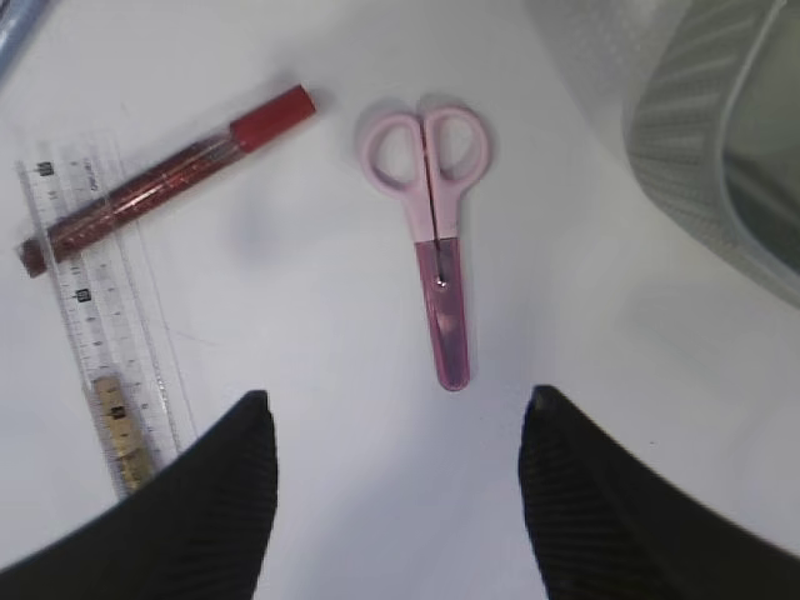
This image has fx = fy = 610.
**Question:** Which way must you shift to be aligned with the red glue: left or right?
**Answer:** left

**Question:** how far do I still have to push forward to be even with the red glue
(Unit: centimetres) Number only.
**Answer:** 13.7

**Question:** I'm the arm. In my wrist camera, how far is the red glue above or below where I'm pointing? (Unit: centimetres)
**Answer:** 0.7 up

